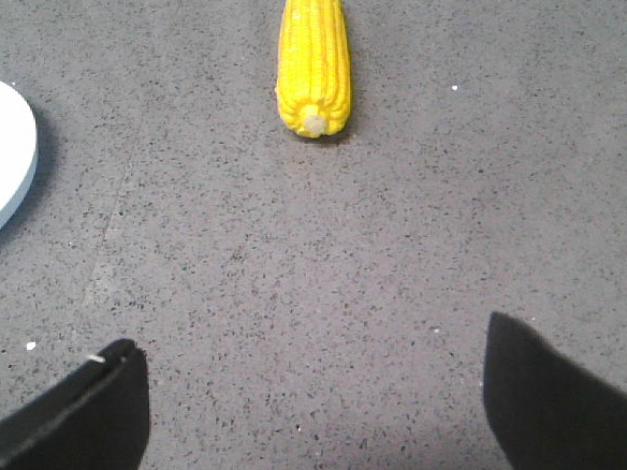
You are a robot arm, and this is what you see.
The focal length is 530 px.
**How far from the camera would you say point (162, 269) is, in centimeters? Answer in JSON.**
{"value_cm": 31.3}

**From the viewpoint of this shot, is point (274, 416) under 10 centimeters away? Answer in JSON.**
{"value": false}

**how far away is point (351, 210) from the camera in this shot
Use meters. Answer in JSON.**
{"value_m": 0.334}

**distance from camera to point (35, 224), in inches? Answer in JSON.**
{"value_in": 13.1}

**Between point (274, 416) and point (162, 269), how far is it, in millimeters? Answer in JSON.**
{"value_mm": 110}

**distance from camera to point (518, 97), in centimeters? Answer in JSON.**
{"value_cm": 38.8}

